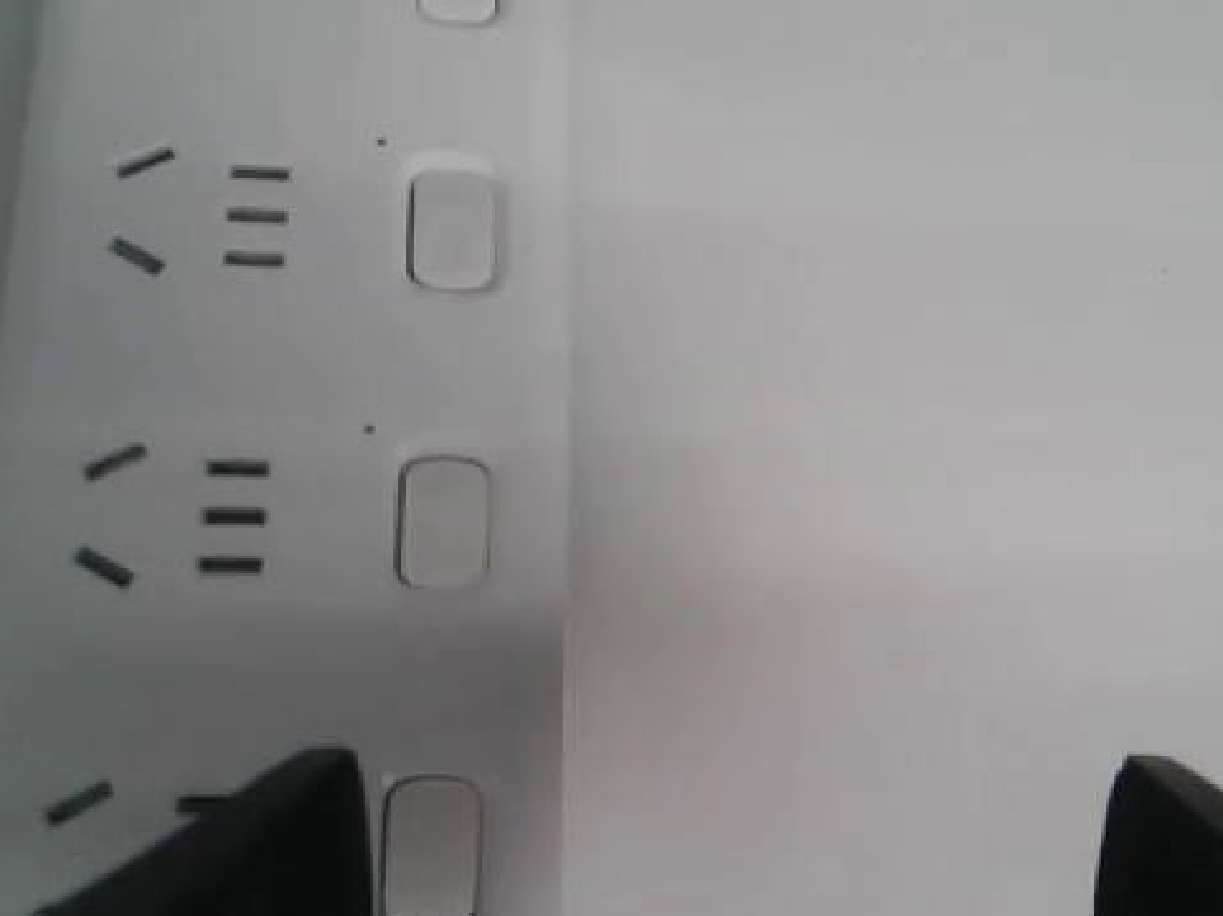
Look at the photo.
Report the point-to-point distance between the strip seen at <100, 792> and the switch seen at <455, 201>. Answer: 88 mm
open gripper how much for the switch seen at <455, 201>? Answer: 12 mm
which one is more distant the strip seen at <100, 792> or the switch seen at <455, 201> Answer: the switch
